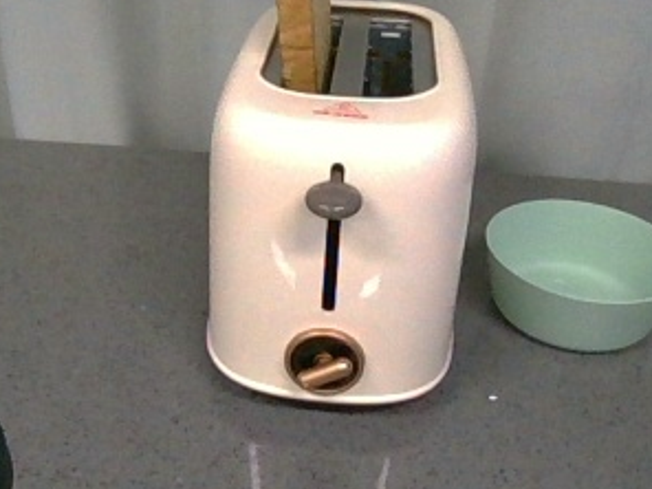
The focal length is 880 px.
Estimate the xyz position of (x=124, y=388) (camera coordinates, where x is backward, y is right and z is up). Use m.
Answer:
(-0.470, -0.109, -0.078)

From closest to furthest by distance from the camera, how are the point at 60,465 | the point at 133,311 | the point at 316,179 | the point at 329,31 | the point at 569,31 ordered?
1. the point at 316,179
2. the point at 60,465
3. the point at 329,31
4. the point at 133,311
5. the point at 569,31

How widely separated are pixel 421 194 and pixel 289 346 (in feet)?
0.325

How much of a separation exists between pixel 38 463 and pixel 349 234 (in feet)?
0.616

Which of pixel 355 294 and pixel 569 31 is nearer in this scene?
pixel 355 294

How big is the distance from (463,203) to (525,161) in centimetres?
35.3

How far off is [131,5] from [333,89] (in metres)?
0.321

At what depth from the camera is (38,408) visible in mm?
452

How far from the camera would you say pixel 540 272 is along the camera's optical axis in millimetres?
593

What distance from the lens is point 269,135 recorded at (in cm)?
38.9

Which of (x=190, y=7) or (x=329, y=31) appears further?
(x=190, y=7)

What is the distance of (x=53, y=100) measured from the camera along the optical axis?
2.385ft

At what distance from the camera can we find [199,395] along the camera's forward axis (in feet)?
1.536

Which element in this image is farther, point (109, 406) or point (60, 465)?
point (109, 406)

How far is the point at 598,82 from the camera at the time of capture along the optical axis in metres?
0.700

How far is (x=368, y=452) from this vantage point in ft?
1.442

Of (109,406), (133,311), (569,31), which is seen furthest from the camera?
(569,31)

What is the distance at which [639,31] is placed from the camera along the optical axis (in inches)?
26.43

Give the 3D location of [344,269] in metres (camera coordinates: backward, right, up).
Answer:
(-0.405, 0.008, -0.012)

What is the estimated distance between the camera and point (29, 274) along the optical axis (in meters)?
0.565

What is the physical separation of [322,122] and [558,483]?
0.681 feet

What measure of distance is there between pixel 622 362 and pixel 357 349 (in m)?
0.185

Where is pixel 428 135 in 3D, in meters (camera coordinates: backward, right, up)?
(-0.391, 0.045, 0.048)
